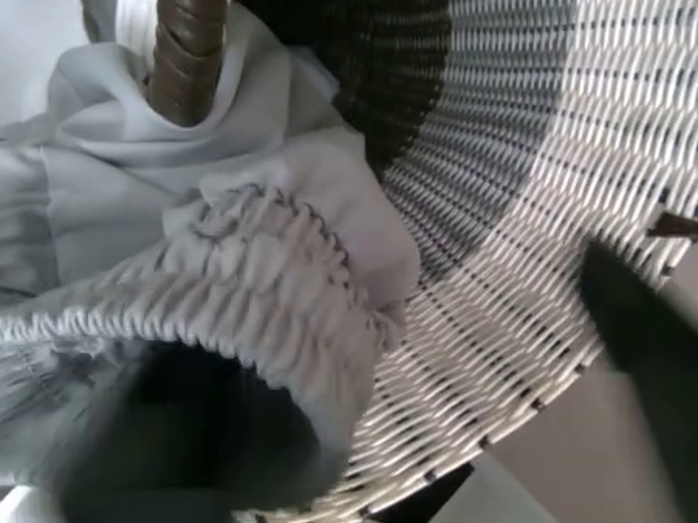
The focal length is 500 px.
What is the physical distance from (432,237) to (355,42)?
261mm

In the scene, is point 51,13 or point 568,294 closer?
point 568,294

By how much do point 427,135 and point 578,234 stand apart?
200 millimetres

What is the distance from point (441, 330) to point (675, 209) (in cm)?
17.4

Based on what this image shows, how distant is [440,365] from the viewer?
0.351m

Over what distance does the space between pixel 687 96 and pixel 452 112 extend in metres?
0.214

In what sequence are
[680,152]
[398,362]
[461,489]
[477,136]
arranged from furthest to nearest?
[461,489]
[477,136]
[398,362]
[680,152]

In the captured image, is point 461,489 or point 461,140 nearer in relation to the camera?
point 461,140

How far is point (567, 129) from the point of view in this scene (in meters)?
0.363

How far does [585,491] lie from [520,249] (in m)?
0.572

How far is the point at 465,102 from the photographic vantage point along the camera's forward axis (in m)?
0.456

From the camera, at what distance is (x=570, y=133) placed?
360mm

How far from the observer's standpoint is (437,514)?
3.404ft

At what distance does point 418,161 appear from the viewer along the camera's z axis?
489 millimetres

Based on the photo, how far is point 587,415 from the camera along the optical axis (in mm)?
788

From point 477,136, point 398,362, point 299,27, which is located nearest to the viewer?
point 398,362

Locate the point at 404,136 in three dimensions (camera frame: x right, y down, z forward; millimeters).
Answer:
(58, -127, 513)

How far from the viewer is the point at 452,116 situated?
468mm

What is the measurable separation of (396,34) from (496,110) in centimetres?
16.2

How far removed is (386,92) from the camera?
0.536 metres

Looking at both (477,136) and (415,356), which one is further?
(477,136)

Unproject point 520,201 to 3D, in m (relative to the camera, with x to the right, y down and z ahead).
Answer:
(0.136, -0.047, 0.389)

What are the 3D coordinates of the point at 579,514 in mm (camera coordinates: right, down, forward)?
(352, 386, 740)
